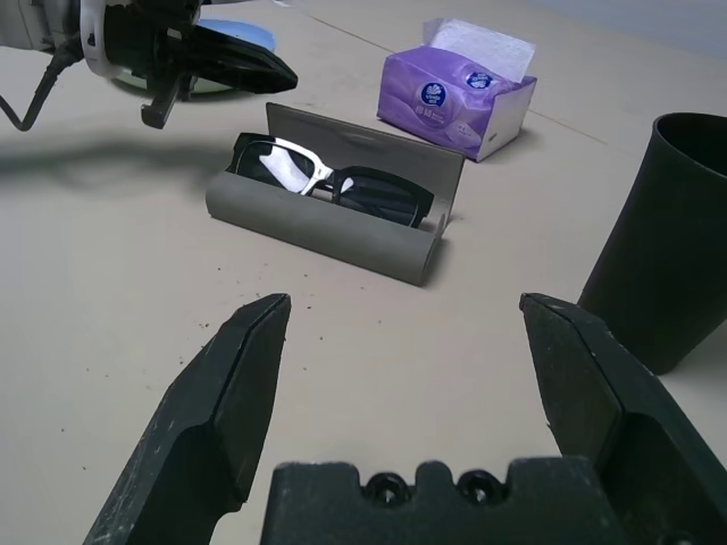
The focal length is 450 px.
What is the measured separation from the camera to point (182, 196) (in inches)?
12.25

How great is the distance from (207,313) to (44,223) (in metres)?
0.131

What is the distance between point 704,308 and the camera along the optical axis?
0.199 metres

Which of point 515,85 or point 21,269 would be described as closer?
point 21,269

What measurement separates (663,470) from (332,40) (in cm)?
69.4

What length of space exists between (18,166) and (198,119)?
14.7cm

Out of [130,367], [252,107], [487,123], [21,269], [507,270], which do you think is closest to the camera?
[130,367]

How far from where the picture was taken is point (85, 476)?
0.165 metres

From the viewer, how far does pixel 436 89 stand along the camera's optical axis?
39.1 centimetres

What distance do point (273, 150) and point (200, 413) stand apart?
0.252 metres

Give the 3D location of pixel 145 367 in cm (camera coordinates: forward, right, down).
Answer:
(20.3, -9.7, 4.4)

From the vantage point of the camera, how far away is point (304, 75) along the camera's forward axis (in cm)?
52.5

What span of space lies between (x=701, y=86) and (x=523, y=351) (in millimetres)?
706

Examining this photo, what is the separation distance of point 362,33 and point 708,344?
2.087 ft

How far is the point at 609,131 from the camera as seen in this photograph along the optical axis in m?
0.499

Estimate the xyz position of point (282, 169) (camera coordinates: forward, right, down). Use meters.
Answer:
(0.298, -0.051, -0.068)

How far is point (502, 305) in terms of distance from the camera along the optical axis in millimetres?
264

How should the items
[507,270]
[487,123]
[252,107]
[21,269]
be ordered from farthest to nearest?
[252,107]
[487,123]
[507,270]
[21,269]

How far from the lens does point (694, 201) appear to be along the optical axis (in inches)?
6.93

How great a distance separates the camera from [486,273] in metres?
0.285

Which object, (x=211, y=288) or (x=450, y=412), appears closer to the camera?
(x=450, y=412)

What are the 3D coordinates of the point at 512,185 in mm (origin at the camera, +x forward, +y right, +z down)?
(378, 131, -73)

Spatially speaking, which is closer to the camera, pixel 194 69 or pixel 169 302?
pixel 169 302
